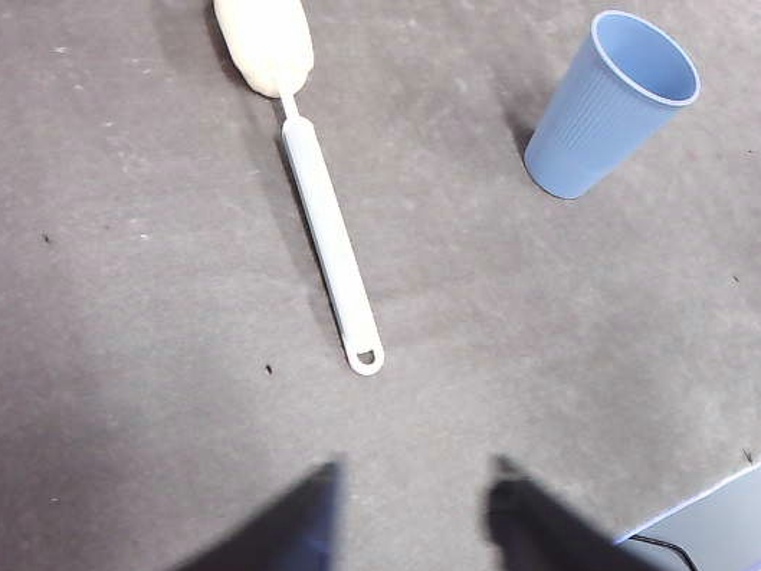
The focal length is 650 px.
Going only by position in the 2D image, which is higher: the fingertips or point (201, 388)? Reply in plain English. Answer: In the 2D image, point (201, 388) appears higher than the fingertips.
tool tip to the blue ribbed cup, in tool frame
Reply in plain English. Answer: 0.116 metres right, 0.076 metres up and 0.324 metres forward to reach the blue ribbed cup.
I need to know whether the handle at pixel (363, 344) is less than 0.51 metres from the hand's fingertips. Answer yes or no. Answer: yes
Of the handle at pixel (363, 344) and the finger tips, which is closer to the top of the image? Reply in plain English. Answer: The handle at pixel (363, 344) is nearer the top of the image than the finger tips.
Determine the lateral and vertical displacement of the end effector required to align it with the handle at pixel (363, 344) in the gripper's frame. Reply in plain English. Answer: The alignment correction needed for the handle at pixel (363, 344) in the gripper frame is 0.029 metres left and 0.051 metres down.
